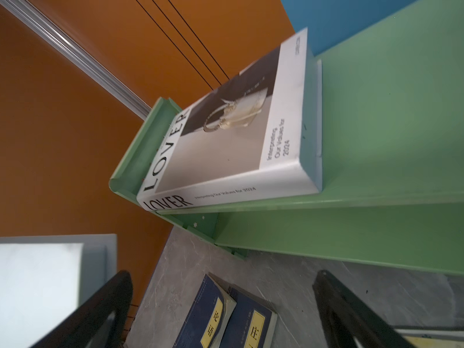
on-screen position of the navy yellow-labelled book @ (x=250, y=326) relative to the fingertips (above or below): below
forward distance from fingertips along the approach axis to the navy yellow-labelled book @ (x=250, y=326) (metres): 0.155
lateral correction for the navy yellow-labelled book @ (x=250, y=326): right
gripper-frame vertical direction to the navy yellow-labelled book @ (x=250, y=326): down
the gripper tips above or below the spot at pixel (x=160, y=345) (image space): above
